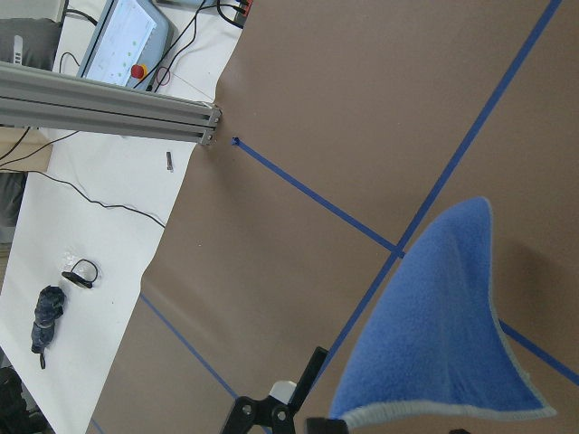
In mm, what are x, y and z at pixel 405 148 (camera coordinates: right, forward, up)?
(152, 553, 89)

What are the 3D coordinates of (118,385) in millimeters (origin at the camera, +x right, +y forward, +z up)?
(-388, 944, -384)

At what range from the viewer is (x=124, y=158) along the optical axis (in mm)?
1033

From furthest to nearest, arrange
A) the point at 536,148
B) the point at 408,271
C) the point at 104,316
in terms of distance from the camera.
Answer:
1. the point at 104,316
2. the point at 536,148
3. the point at 408,271

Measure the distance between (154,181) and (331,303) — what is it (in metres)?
0.559

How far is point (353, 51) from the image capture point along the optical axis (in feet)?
1.906

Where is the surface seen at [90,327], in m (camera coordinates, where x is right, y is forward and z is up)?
(-0.561, 1.174, -0.315)

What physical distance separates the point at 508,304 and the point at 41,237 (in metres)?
1.296

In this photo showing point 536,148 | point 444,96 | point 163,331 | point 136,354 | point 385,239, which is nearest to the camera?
point 536,148

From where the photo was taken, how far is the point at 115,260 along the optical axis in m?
1.087

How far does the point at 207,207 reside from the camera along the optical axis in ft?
2.471

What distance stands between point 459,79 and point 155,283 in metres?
0.662

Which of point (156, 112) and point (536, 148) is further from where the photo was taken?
point (156, 112)

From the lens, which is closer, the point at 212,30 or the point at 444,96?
the point at 444,96

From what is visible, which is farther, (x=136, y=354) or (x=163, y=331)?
(x=136, y=354)

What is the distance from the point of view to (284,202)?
66.3 centimetres

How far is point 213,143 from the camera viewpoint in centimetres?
73.2

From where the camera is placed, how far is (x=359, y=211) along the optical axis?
0.595 metres

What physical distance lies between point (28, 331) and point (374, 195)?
132.9 cm

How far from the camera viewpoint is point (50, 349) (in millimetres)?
1308

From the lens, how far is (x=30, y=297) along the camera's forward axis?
1352 mm

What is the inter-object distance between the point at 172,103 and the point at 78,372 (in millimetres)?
982

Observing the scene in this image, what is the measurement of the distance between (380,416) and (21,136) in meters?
1.267
